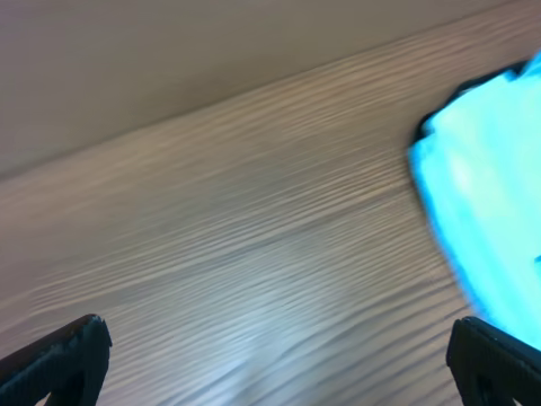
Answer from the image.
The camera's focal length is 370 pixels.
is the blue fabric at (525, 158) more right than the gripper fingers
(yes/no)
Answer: Yes.
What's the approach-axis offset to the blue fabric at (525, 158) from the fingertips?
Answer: Looks like 23.7 centimetres.
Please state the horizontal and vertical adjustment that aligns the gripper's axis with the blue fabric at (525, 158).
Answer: Move the gripper 21.7 centimetres to the right and 2.7 centimetres down.
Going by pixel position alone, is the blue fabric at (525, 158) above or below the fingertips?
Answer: The blue fabric at (525, 158) appears above the fingertips in the image.
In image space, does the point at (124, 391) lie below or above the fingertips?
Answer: The point at (124, 391) appears below the fingertips in the shot.
